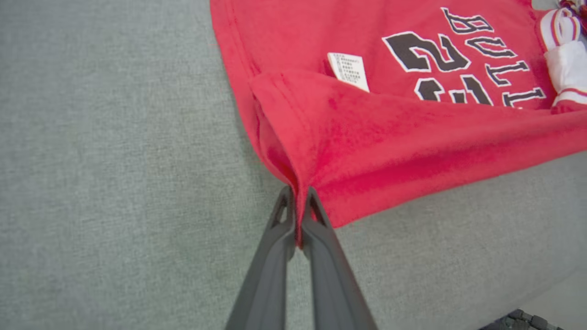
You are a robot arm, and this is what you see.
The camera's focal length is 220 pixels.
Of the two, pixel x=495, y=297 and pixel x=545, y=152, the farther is pixel x=545, y=152.
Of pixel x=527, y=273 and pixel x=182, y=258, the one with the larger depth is pixel x=527, y=273.
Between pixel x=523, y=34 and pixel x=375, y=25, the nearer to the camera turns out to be pixel x=375, y=25.
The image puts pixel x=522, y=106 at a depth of 193 mm.
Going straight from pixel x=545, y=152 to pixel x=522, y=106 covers 46 mm.
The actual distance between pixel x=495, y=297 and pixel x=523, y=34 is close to 289 mm.
